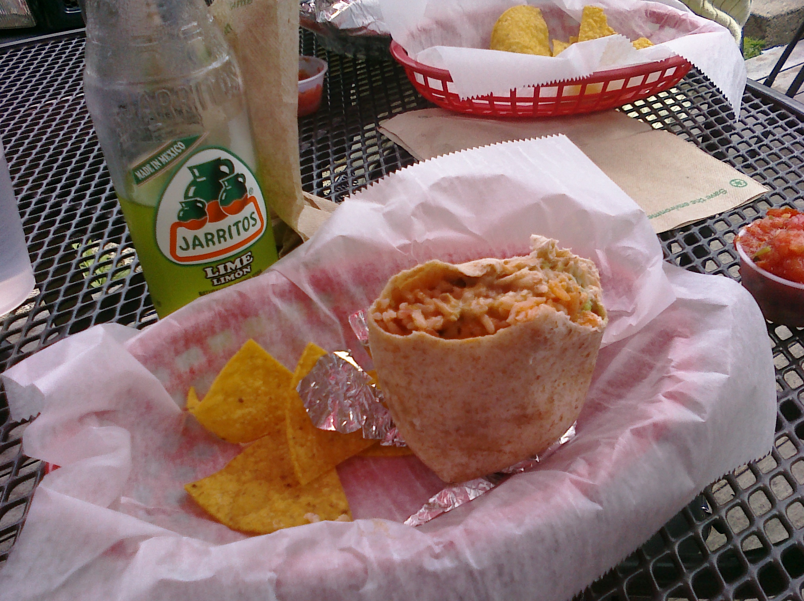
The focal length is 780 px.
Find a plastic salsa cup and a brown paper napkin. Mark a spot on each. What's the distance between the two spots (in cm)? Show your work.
Plastic salsa cup: at (310, 84), depth ≈ 50.7 cm
Brown paper napkin: at (611, 147), depth ≈ 49.3 cm
Gap across the image ≈ 19.6 cm
Depth gap = 50.7 - 49.3 = 1.4 cm
Straight-line distance = √(gap across the image² + depth gap²) = √(19.6² + 1.4²) = 19.6 cm
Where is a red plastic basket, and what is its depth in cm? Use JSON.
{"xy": [550, 95], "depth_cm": 50.3}
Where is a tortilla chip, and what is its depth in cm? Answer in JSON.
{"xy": [266, 491], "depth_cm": 33.0}
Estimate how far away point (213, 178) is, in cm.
33.1
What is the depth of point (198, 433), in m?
0.353
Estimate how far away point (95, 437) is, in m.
0.309
